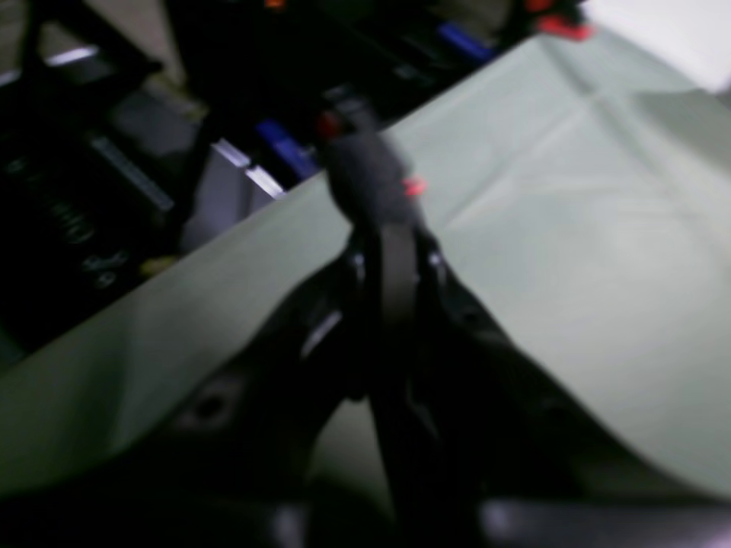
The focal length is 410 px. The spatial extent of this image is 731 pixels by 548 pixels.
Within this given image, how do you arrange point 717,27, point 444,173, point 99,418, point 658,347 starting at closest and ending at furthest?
point 99,418 < point 658,347 < point 444,173 < point 717,27

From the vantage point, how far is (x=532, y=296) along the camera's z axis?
0.882ft

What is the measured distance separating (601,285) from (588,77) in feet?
0.920

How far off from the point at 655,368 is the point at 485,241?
133 millimetres

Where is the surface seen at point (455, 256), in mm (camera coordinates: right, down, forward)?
(62, -12, 279)

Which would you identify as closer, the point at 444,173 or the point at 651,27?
the point at 444,173

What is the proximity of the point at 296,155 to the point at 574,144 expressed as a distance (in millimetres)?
251

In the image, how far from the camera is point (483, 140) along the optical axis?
350 millimetres

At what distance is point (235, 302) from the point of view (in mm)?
240

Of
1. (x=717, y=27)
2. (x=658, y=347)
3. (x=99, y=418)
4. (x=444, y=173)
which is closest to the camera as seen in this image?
(x=99, y=418)

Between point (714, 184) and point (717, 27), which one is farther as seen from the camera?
point (717, 27)

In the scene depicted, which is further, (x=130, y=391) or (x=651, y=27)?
(x=651, y=27)

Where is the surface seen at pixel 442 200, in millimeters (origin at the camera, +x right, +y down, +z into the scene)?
(57, -54, 306)

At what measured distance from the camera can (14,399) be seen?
0.198 meters

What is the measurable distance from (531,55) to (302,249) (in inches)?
14.04

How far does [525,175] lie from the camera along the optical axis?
334 millimetres

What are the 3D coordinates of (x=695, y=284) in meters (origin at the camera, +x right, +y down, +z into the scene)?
(0.244, 0.008, 0.294)

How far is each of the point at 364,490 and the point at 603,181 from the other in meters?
0.311

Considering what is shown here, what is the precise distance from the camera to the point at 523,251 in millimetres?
290

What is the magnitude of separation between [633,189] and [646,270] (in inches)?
3.48

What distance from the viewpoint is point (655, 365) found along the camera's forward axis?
0.252 m

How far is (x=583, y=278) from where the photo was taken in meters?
0.283

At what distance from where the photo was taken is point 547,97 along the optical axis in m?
0.401
